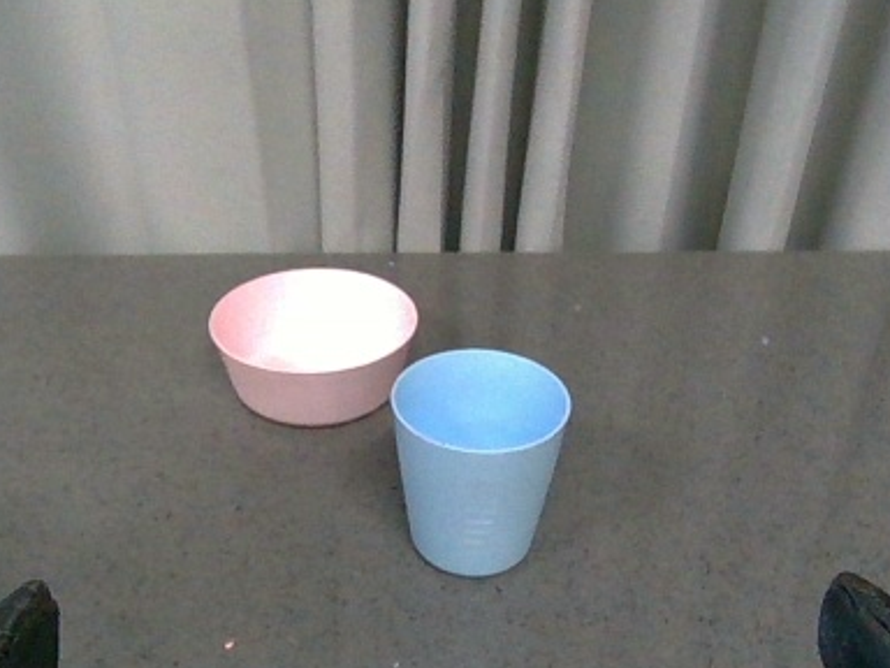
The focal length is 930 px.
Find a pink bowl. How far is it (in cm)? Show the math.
Position in the image: (311, 337)
Opposite edges: (216, 347), (411, 347)
Span in the image = 411 − 216 = 195 px
True span ≈ 11.6 cm
Distance from the camera = focal length × true span / span in the image = 930 × 11.6 / 195 = 55.3 cm
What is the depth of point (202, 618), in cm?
40.3
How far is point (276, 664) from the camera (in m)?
0.381
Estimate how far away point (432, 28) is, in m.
0.601
